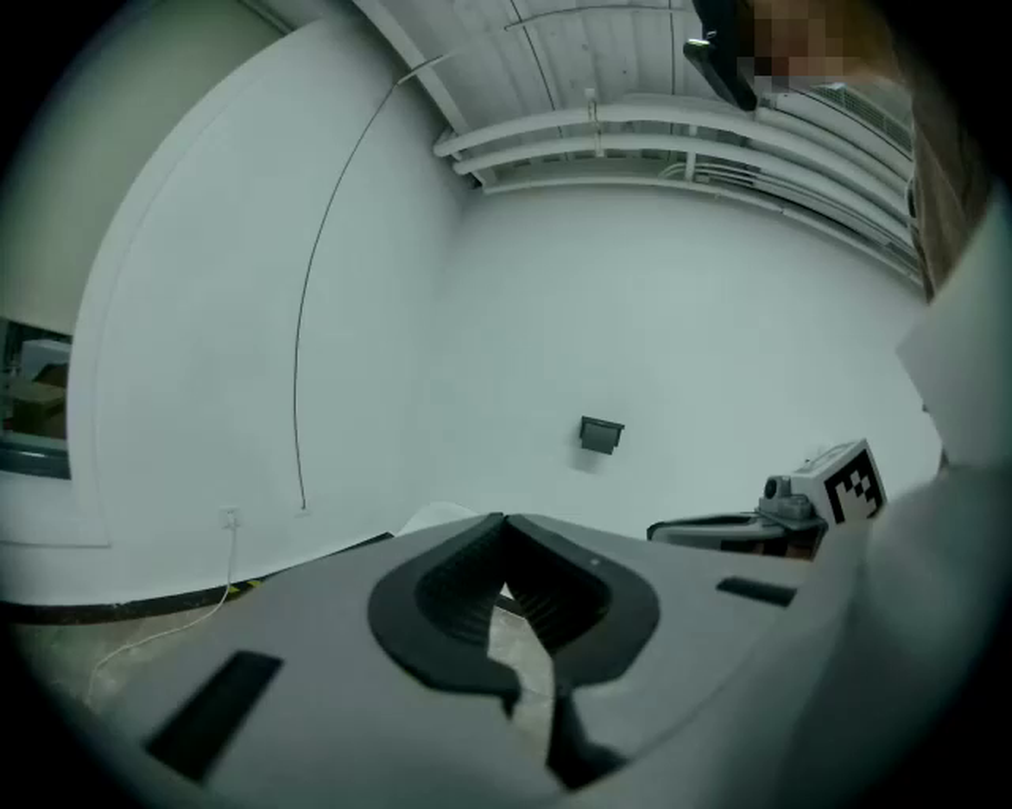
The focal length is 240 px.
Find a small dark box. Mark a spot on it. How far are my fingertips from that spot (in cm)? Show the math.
Where the fingertips would meet: pixel (523, 510), depth ≈ 11.0 cm
Small dark box: pixel (601, 436), depth ≈ 94.4 cm
Ahead = object depth - fingertip depth = 94.4 - 11.0 = 83.4 cm
Right of the fingertips ≈ 38.5 cm
Down from the fingertips ≈ 9.4 cm
Total distance = √(ahead² + right² + down²) = √(83.4² + 38.5² + 9.4²) = 92.3 cm
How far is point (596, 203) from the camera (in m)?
1.182
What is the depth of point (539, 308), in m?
1.232
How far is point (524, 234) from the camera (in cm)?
134.2
